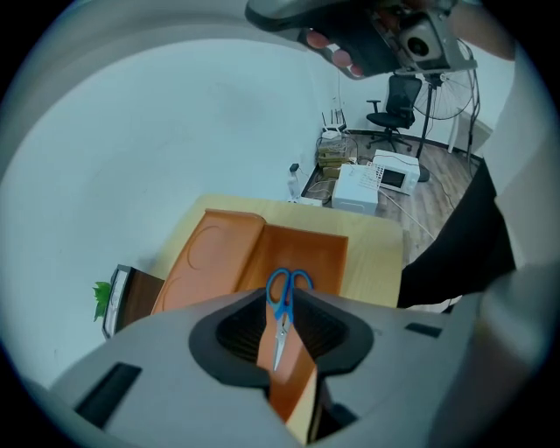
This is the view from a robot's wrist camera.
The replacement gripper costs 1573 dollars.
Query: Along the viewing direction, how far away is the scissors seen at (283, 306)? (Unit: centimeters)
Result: 18.1
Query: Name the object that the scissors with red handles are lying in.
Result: The scissors have blue handles, not red, and they are in an orange-brown tray.
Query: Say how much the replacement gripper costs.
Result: 1573 dollars
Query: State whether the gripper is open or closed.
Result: It looks partly open.
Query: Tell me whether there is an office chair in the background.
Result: Yes, a black office chair stands in the background.
